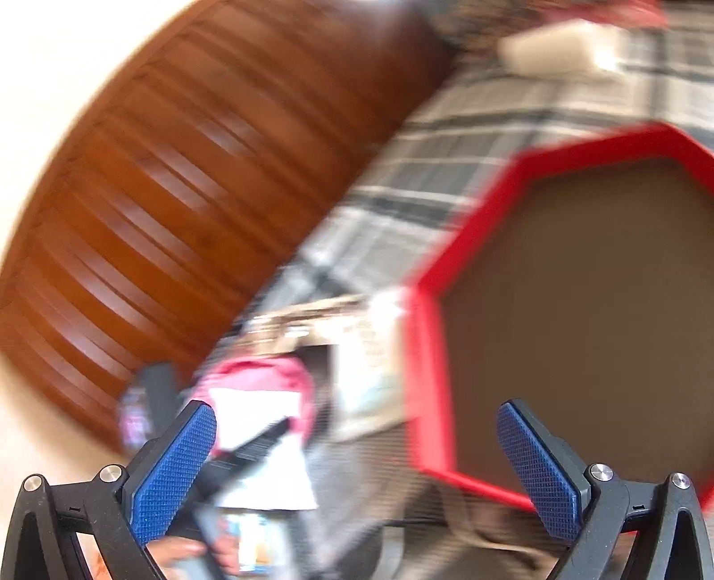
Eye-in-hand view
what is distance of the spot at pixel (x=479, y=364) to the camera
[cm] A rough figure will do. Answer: 18
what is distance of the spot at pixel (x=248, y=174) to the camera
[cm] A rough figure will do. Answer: 50
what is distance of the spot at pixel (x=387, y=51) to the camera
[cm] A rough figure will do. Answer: 51
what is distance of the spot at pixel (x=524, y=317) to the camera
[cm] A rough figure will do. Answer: 17
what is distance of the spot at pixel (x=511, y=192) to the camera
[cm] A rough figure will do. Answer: 22
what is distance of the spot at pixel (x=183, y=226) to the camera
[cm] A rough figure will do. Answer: 49
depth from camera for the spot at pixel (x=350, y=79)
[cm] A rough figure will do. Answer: 51
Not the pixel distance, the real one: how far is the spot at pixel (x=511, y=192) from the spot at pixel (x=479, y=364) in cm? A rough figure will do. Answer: 15
